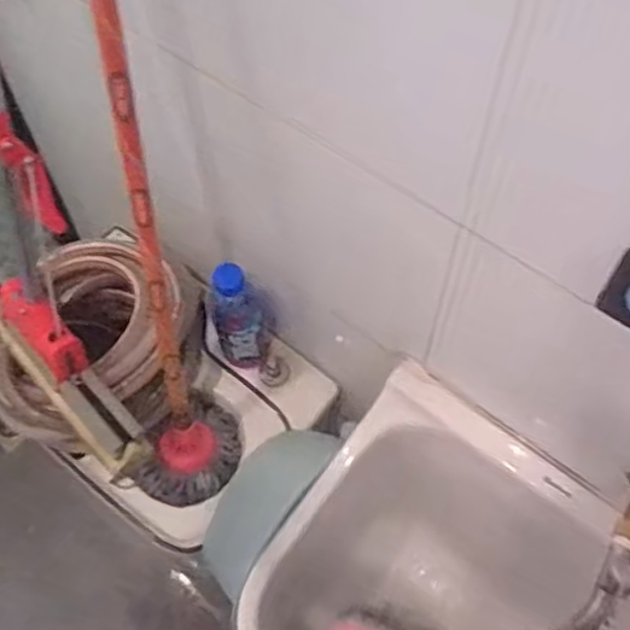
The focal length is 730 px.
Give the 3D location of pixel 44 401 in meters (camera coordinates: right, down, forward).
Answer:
(-0.343, 0.102, 0.937)

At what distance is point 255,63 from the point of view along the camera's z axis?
70.8 cm

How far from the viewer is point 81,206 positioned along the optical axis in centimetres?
124.0

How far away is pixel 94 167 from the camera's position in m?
1.181

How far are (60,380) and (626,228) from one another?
65.9 centimetres

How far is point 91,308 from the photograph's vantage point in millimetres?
1173

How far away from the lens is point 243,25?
2.191ft

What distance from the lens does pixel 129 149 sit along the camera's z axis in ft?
2.169

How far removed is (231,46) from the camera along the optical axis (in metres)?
0.695

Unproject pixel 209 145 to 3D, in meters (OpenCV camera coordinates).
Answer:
(-0.124, -0.203, 0.838)

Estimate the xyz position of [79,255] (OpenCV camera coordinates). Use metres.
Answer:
(-0.343, -0.094, 1.056)

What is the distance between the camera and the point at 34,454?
1.433 m

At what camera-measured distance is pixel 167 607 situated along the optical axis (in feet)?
4.119

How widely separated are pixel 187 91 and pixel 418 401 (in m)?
0.438
